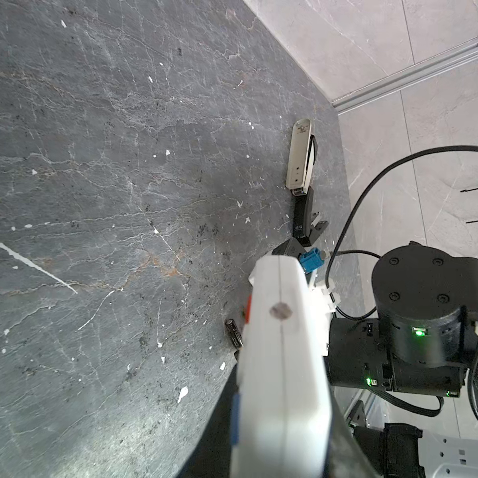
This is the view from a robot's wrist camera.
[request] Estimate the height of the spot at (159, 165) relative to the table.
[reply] Approx. 0.0 cm
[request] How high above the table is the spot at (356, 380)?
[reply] Approx. 14.3 cm
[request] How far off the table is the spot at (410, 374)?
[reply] Approx. 18.5 cm
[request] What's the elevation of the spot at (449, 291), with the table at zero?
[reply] Approx. 22.2 cm
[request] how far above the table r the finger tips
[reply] Approx. 16.8 cm
